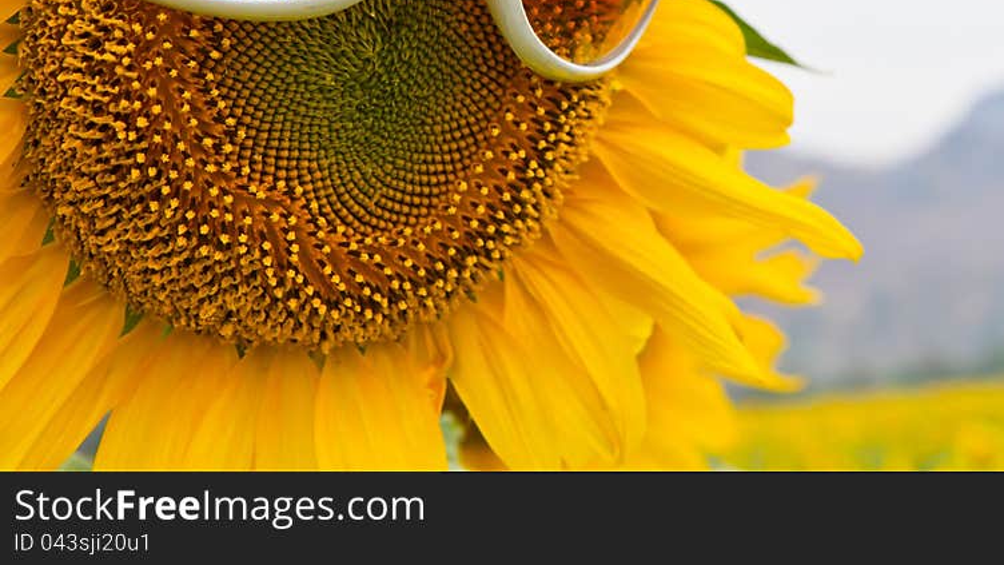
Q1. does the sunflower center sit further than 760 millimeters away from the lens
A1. No

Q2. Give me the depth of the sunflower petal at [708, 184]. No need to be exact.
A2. 352 millimeters

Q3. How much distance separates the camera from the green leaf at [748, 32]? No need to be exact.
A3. 358 millimeters

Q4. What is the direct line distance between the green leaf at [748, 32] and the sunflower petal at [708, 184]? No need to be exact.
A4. 29 millimeters

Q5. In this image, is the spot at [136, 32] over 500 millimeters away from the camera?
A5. No

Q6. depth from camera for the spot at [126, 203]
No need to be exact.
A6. 324 millimeters

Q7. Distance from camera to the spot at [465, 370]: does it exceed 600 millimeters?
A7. No

